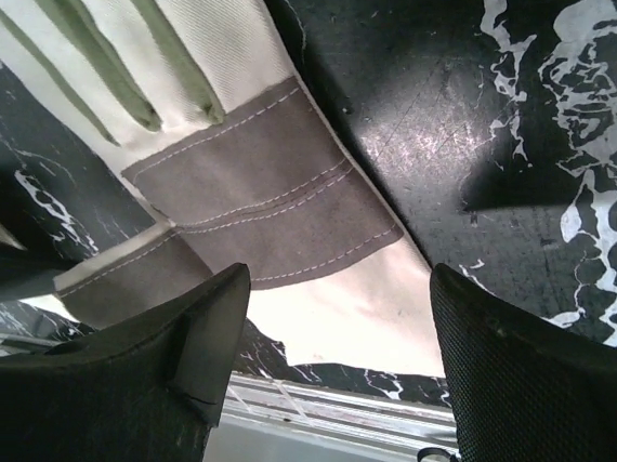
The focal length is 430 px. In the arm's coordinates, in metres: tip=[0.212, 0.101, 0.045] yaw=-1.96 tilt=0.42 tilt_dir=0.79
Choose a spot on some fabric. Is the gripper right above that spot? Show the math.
Fabric: at (244, 173)
Where the gripper would land: (366, 225)
Error right in the image ≈ -0.050 m
Error up in the image ≈ 0.015 m
Image right, in the arm's axes = (cos(yaw), sin(yaw)) = (cos(-1.96), sin(-1.96)) = (-0.379, -0.925)
Image up, in the arm's axes = (-sin(yaw), cos(yaw)) = (0.925, -0.379)
Move = error right * image right + error up * image up = -0.050 * (-0.379, -0.925) + 0.015 * (0.925, -0.379) = (0.033, 0.041) m
New position = tip + move = (0.212, 0.101) + (0.033, 0.041) = (0.245, 0.142) m
Distance to move = sqrt(0.033^2 + 0.041^2) = 0.053 m
Lined up (within 0.02 m)? 0.053 >= 0.02, so no
